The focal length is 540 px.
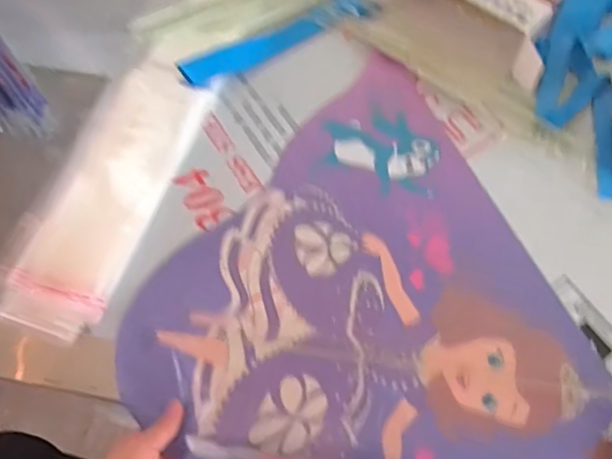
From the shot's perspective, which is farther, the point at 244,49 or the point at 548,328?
the point at 244,49

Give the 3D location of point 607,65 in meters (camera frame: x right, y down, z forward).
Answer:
(0.412, -0.223, 0.725)

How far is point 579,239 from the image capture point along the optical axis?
61.7 cm

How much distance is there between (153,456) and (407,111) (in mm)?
500

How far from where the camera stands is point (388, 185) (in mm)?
661

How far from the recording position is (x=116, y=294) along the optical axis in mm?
599

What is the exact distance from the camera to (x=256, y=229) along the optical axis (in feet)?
2.115

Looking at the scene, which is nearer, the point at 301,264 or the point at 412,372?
the point at 412,372

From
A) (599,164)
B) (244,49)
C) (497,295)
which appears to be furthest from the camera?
(244,49)

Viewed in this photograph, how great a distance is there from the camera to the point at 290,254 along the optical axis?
625mm

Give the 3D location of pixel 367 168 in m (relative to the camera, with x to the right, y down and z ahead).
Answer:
(0.077, -0.076, 0.675)

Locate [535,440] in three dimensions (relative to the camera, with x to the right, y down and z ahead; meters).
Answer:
(0.225, 0.207, 0.518)

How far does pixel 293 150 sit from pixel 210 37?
0.718ft

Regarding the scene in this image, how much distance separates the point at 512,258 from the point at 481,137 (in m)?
0.170

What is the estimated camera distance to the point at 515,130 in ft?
2.255

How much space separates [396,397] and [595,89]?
0.481 metres

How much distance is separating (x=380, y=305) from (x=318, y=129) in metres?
0.250

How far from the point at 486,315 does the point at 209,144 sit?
39.2 cm

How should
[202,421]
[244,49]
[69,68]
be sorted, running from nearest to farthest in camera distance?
[202,421] → [244,49] → [69,68]

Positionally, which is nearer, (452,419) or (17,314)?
(452,419)

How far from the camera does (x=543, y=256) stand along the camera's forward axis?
23.97 inches

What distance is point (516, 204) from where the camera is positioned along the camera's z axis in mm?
637

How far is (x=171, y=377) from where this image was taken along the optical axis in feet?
1.849
